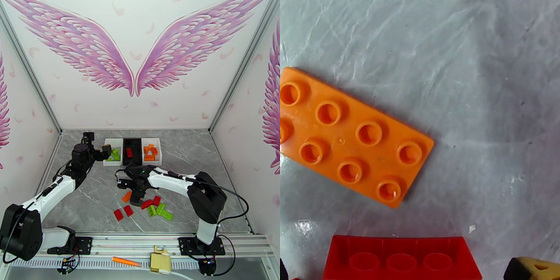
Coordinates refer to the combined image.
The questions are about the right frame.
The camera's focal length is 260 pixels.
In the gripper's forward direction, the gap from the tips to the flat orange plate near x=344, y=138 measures 2.7 cm.
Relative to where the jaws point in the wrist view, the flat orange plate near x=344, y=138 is 4.5 cm up.
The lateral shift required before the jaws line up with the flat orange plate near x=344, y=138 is 2.1 cm left.
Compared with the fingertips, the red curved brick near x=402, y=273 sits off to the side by 0.1 cm right.
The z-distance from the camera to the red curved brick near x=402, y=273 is 9.2 cm.
